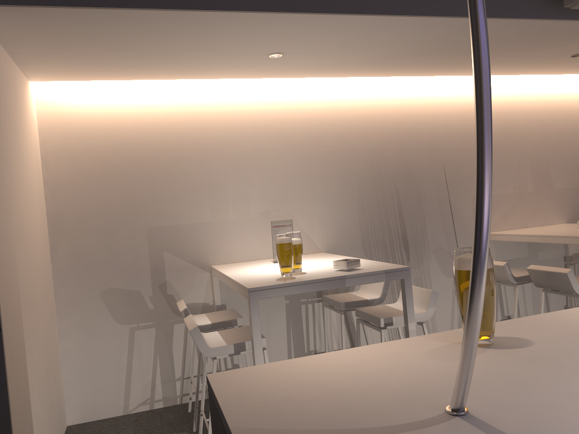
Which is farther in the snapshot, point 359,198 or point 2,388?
point 359,198

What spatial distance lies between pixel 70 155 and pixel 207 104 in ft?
3.77

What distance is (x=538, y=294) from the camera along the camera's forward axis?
5.11 metres

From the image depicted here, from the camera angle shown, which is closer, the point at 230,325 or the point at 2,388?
the point at 2,388

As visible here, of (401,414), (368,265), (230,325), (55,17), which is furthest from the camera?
(230,325)

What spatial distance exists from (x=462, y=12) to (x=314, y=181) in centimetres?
184

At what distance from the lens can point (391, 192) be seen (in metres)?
4.65

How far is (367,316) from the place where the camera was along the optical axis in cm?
339

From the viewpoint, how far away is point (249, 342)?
296 centimetres

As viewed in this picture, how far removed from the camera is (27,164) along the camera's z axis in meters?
3.32

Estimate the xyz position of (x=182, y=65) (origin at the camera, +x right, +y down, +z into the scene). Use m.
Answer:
(-0.77, -1.09, 3.61)

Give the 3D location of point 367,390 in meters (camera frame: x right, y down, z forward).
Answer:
(0.17, 0.37, 1.06)

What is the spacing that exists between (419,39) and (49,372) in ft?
11.2

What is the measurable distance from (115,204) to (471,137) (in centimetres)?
336

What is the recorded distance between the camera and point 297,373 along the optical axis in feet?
3.98

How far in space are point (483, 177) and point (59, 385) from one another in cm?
377

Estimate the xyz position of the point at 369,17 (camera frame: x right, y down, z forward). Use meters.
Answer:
(0.48, -1.20, 3.00)

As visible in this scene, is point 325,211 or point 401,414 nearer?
point 401,414

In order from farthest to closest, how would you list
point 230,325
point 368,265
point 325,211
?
point 325,211 > point 230,325 > point 368,265

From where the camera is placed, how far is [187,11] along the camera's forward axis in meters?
2.68

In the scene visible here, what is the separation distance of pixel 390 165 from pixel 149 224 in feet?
7.29

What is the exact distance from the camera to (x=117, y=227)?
13.0 feet

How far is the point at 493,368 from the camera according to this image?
44.3 inches
